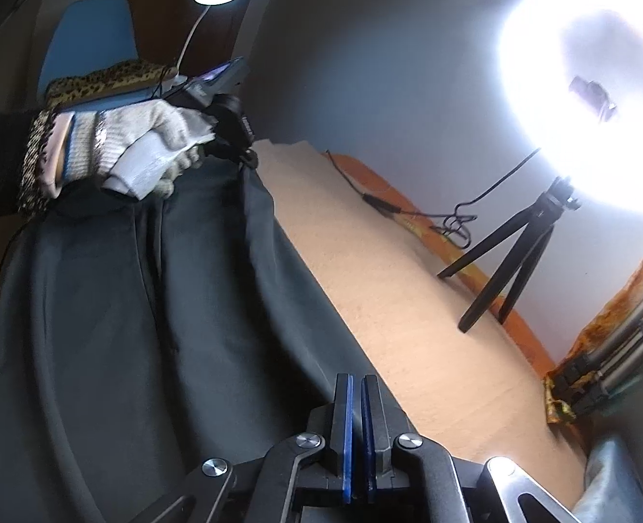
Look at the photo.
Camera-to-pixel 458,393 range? 24.3 cm
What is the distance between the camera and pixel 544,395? 27.1 cm
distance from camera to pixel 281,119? 99.6 cm
